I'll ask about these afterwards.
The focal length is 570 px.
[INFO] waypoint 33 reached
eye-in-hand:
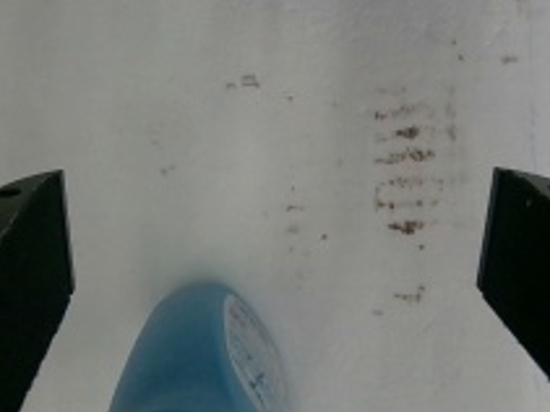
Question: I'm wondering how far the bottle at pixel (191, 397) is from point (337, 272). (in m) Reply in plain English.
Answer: Somewhere around 0.158m.

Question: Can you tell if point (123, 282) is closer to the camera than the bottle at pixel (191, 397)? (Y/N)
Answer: N

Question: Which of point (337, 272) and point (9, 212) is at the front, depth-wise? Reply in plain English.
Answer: Point (9, 212) sits closer.

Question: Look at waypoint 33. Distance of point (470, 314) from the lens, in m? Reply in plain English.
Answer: Depth: 0.290m.

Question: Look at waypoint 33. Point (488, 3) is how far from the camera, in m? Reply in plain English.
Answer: Approximately 0.284m.

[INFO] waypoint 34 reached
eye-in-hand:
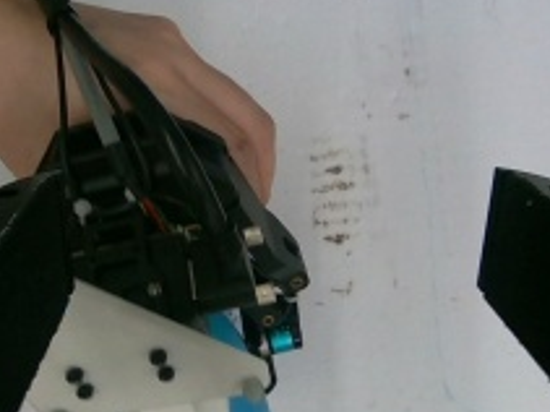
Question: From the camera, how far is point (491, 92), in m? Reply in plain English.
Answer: Point (491, 92) sits about 0.402m away.

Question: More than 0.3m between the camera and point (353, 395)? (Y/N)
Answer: Y

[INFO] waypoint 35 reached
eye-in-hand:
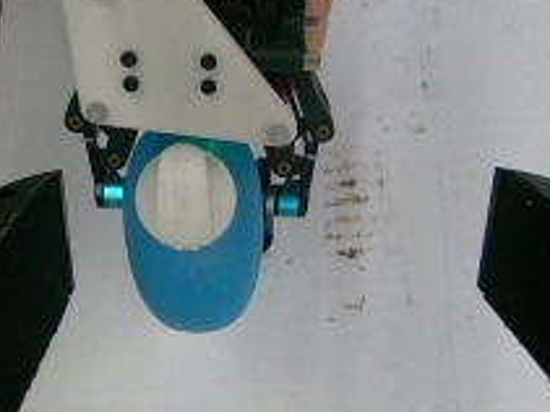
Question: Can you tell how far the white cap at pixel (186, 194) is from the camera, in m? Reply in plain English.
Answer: It's about 0.179m away.

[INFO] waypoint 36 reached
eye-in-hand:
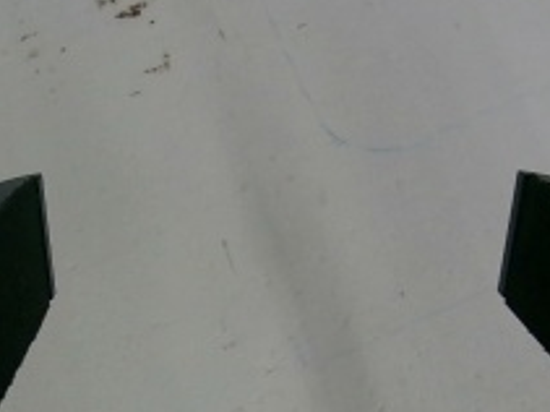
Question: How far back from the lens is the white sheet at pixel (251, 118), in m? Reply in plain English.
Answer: About 0.270m from the camera.

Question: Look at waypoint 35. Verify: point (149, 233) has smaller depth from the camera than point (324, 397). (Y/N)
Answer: Y

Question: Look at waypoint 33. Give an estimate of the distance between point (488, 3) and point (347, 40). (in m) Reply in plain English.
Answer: Somewhere around 0.071m.

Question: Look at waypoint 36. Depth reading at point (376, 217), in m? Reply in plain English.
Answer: About 0.265m from the camera.

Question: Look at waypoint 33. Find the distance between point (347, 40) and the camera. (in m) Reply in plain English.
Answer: 0.281m.

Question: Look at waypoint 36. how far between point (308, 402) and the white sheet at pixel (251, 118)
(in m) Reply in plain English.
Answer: 0.130m or so.

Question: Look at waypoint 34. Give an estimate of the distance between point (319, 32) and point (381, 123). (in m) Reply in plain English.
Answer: Somewhere around 0.077m.

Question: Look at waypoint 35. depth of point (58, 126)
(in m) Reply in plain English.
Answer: Around 0.370m.

